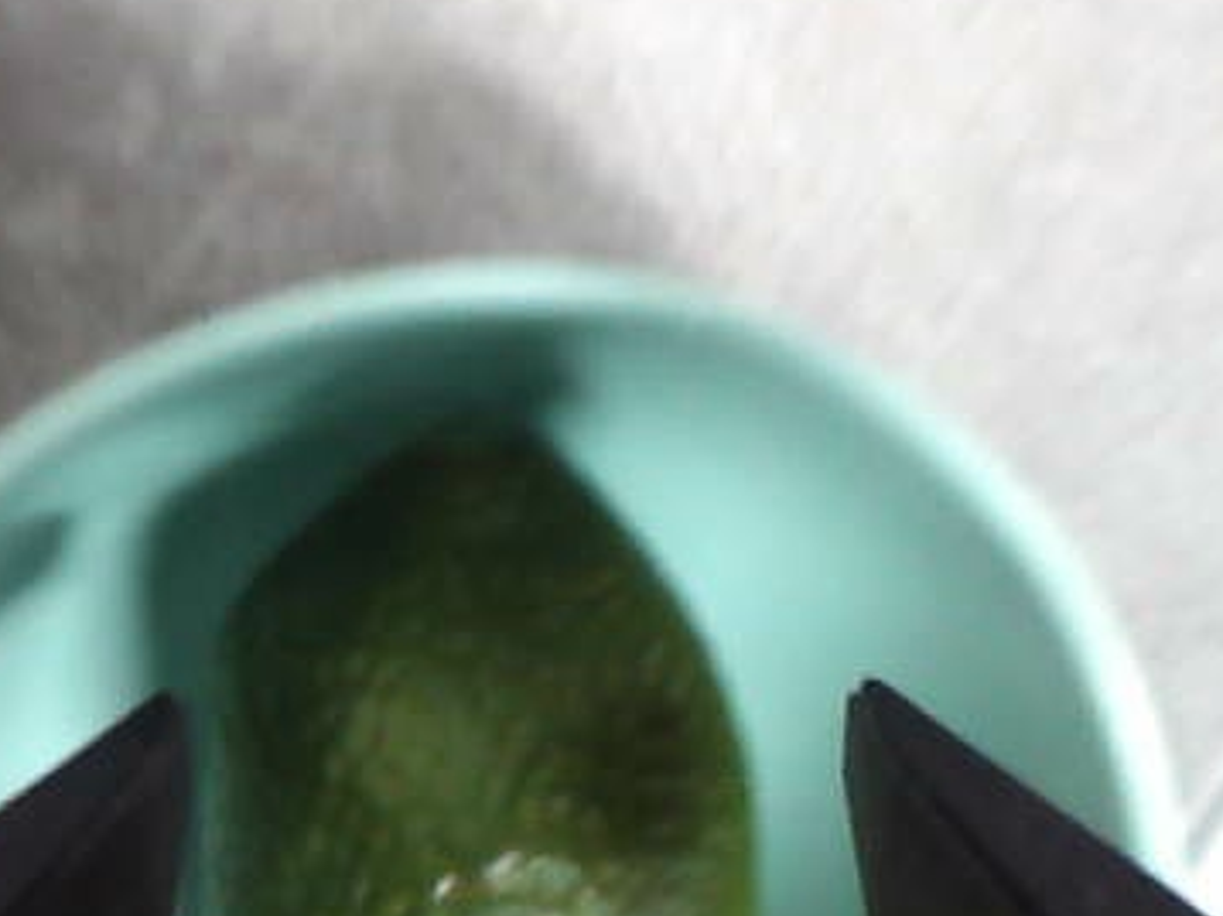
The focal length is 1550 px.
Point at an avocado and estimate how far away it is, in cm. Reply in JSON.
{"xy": [476, 852], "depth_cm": 12.0}
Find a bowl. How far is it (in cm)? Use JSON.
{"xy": [910, 569], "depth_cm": 16.5}
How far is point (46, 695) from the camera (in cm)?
15.4
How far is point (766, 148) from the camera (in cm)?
18.4
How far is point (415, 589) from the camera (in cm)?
13.1
